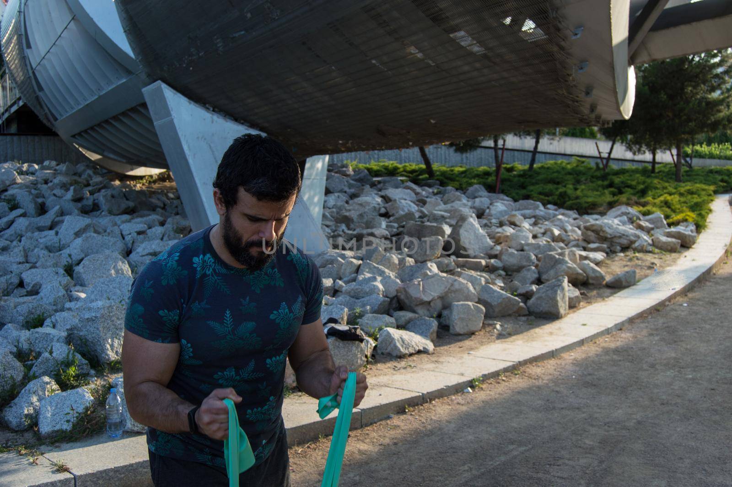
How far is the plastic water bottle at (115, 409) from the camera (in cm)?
408.2
